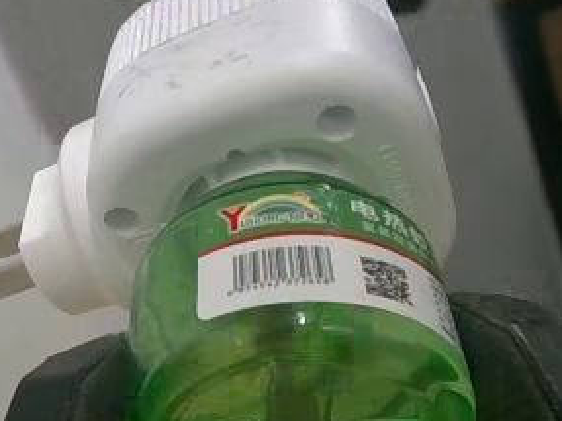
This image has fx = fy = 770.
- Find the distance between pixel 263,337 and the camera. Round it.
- Close to 8 cm.
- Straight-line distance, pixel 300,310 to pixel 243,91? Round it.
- About 3 cm, straight-line.
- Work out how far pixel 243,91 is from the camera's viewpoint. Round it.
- It's 10 cm away.
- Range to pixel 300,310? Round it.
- 8 cm.
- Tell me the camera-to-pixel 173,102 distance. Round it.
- 10 cm or so.
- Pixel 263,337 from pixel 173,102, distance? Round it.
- About 4 cm apart.
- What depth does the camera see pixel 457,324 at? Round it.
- Close to 10 cm.
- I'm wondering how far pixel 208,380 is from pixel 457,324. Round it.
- That's roughly 3 cm.
